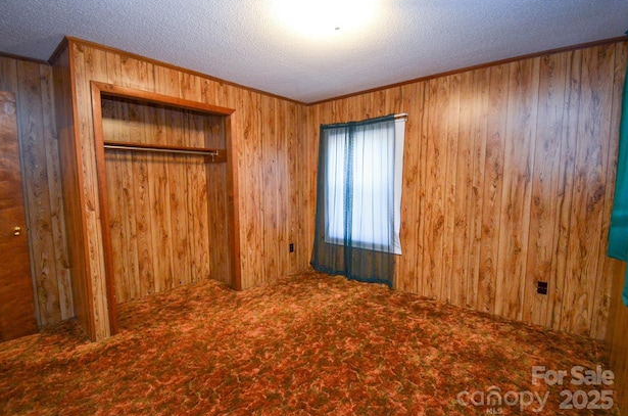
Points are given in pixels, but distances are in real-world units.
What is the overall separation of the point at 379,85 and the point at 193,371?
333 cm

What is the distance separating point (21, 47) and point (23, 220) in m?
1.42

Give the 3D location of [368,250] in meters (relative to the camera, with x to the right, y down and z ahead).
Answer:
(0.69, 0.55, 3.57)

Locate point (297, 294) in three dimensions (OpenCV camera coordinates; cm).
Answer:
(-20, 103, 328)

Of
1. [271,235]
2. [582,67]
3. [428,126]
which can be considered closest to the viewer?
[582,67]

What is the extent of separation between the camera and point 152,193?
323 cm

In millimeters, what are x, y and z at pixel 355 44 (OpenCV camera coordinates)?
(337, -1326, 2276)

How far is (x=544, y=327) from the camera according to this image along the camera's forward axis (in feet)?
8.28

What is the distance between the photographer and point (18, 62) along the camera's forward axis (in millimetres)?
2394

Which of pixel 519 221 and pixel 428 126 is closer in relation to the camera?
pixel 519 221

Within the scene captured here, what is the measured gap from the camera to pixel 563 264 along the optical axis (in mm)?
2447

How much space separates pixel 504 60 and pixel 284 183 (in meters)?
2.72

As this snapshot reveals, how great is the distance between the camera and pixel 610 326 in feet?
7.12

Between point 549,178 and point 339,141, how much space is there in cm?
223

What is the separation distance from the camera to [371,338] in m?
2.37

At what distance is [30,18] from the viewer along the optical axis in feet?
6.04

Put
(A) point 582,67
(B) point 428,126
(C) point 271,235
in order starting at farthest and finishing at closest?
(C) point 271,235 → (B) point 428,126 → (A) point 582,67

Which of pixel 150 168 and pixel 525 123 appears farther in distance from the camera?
pixel 150 168

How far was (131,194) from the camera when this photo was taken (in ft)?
10.1

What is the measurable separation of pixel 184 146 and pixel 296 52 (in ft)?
5.45

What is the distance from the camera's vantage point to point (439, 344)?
2.28 metres

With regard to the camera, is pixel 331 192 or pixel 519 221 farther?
pixel 331 192

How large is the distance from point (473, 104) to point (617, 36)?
1004 millimetres
